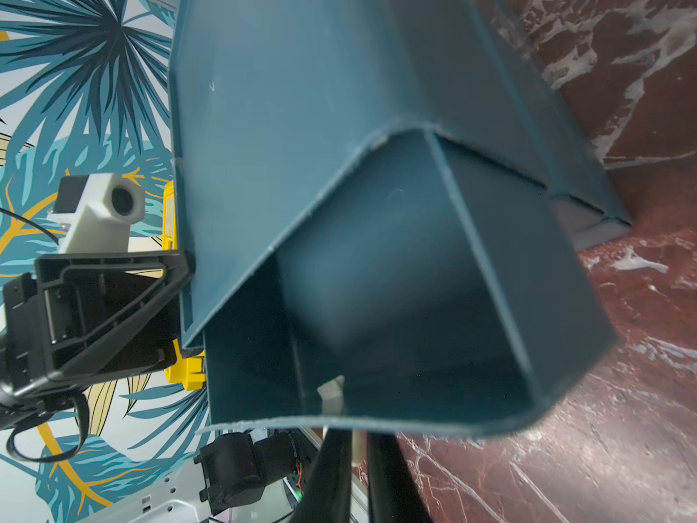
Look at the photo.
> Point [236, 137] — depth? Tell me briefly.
I'd say 117 millimetres.
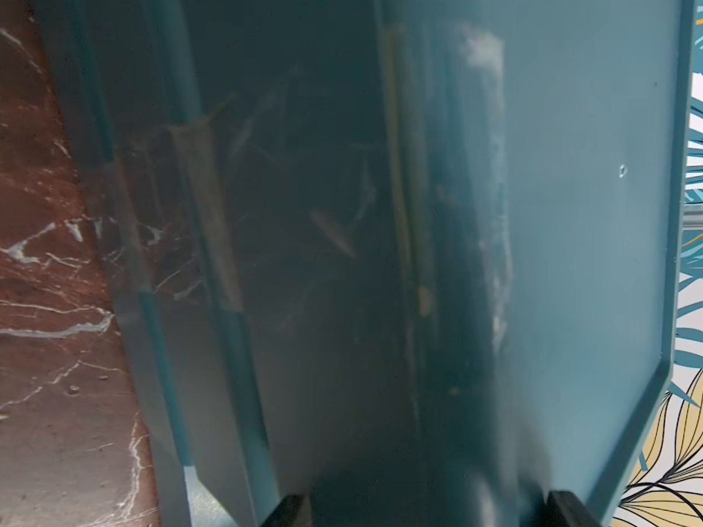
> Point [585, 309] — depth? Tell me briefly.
I'd say 95 millimetres.
